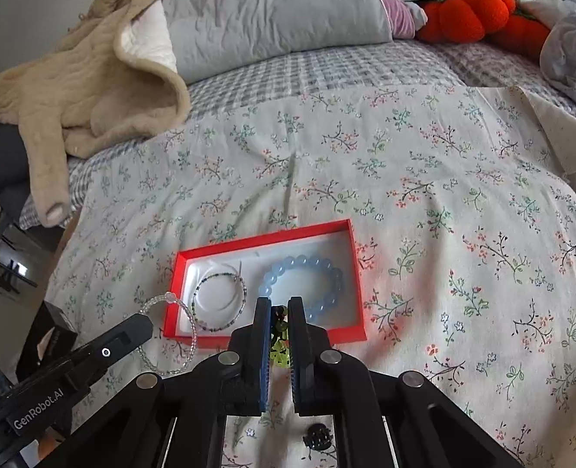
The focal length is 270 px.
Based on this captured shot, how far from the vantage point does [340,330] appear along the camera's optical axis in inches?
6.99

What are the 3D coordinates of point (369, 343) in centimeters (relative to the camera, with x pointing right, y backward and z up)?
(7.2, -21.2, -9.6)

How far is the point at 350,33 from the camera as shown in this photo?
493 mm

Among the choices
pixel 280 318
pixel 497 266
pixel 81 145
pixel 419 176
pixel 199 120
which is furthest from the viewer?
pixel 81 145

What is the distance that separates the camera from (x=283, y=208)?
0.327 m

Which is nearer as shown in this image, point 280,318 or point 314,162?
point 280,318

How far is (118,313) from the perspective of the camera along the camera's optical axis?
0.311 meters

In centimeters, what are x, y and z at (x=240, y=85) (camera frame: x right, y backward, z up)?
(-10.4, -51.9, 32.8)

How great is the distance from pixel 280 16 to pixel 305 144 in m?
0.394

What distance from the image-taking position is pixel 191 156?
1.505 feet

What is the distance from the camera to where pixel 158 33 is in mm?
514

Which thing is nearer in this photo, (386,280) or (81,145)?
(386,280)

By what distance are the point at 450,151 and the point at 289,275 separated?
29.6 cm

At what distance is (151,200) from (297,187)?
28.7cm

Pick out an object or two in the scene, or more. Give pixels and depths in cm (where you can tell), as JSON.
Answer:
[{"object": "red box", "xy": [344, 227], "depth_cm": 22.6}, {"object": "beige garment", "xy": [85, 88], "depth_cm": 64.3}, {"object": "grey pillow", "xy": [271, 1]}, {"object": "thin multicoloured bead bracelet", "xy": [219, 281]}, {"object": "clear bead bracelet", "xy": [171, 300]}, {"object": "green bead bracelet", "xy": [280, 335]}]

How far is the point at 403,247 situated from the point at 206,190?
12.37 inches

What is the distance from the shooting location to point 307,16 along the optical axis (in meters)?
0.469

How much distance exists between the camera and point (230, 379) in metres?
0.070
